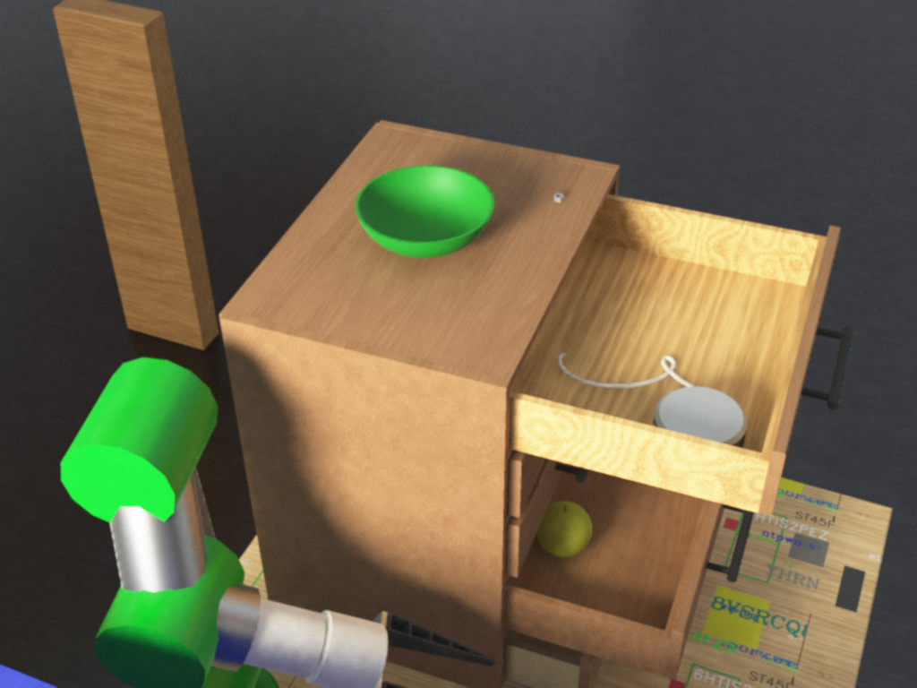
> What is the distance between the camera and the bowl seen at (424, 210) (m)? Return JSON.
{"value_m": 1.30}
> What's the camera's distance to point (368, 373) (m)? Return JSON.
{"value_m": 1.15}
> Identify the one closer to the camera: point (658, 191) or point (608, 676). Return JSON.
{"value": "point (608, 676)"}
